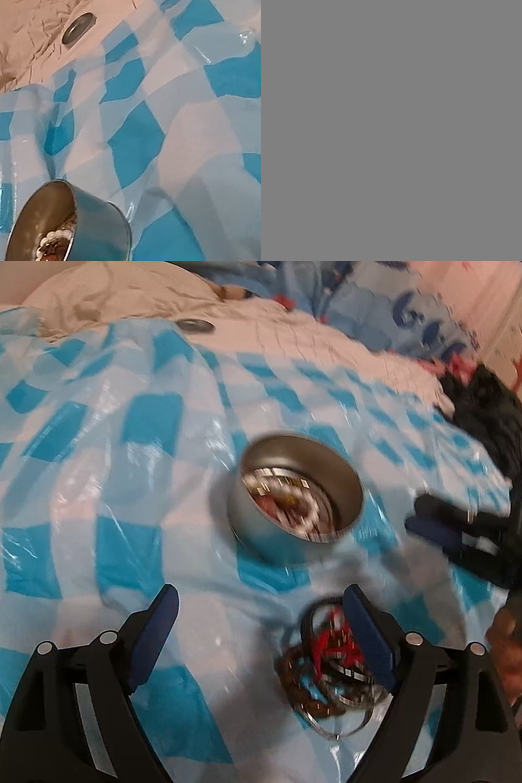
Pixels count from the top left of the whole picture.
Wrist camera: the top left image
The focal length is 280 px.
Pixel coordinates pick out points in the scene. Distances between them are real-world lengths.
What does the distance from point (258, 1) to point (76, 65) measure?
0.980ft

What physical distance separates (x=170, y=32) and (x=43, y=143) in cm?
19.2

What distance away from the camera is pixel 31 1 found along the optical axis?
0.873 metres

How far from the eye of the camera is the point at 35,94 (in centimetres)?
39.4

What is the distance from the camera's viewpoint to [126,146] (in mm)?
236

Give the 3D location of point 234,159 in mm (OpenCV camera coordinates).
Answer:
(49, 11, 125)

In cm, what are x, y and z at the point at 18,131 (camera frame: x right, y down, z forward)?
(-13.1, -0.2, 31.2)

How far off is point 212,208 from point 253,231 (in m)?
0.025

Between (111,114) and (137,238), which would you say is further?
(111,114)

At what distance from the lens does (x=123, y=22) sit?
1.475ft

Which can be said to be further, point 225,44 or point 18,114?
point 18,114

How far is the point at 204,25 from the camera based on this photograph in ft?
0.810

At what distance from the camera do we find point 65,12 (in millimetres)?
761

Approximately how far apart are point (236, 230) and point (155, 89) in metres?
0.152

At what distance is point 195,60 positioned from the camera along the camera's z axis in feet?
0.740

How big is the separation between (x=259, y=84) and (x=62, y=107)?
0.966 ft

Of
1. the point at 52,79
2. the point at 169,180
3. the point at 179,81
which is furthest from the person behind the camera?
the point at 52,79

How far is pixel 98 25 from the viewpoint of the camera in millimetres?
543

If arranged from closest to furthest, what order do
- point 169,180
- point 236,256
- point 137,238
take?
1. point 236,256
2. point 169,180
3. point 137,238

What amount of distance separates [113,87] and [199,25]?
0.400 ft

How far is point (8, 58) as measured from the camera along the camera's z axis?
2.515ft

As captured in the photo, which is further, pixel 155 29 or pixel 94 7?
pixel 94 7

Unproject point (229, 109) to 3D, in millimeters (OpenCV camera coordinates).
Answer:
(58, -15, 158)
